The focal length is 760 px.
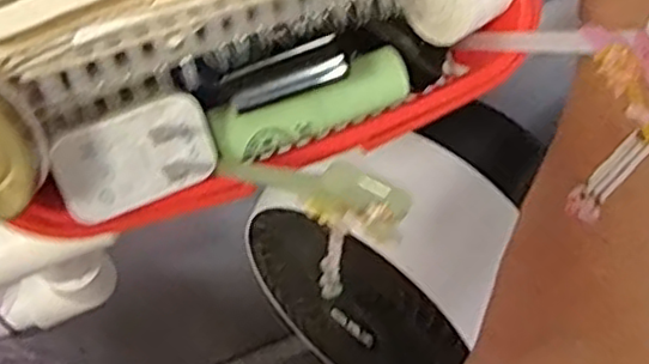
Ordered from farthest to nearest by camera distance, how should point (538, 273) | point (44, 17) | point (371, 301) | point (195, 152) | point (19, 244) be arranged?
point (371, 301) > point (19, 244) > point (538, 273) > point (195, 152) > point (44, 17)

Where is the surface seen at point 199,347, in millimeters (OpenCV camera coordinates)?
(-192, 254, 1170)

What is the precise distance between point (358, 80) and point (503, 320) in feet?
0.505

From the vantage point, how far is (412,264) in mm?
481

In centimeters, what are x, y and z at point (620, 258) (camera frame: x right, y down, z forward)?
(13.3, 3.4, 34.2)

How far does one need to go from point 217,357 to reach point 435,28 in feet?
3.189

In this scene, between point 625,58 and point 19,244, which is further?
point 19,244

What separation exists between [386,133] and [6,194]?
0.433 feet

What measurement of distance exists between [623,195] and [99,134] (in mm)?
258

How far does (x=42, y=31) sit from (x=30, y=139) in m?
0.032

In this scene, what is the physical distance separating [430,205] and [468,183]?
0.028 metres

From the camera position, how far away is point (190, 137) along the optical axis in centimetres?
24.5

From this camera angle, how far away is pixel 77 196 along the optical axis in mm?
236

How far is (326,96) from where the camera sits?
26.9 centimetres

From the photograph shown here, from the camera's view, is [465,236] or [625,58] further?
[465,236]

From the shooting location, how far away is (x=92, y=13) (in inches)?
9.25

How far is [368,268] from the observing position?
0.630 meters

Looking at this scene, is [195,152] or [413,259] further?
[413,259]

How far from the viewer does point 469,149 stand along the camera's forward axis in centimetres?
54.6

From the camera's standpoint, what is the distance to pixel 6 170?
0.671 feet

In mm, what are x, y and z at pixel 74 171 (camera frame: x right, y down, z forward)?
(-77, -3, 234)

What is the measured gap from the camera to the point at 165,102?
0.240 metres

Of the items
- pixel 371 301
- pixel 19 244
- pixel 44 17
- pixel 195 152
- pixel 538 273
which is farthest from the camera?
pixel 371 301
